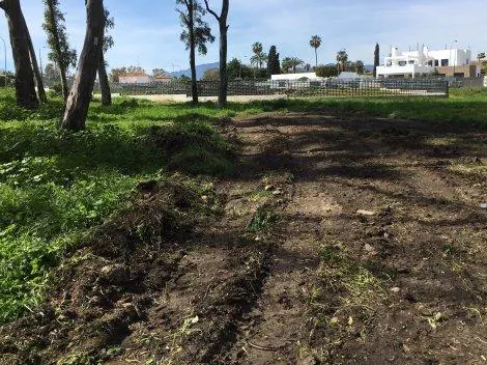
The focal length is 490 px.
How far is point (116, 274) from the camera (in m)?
3.830
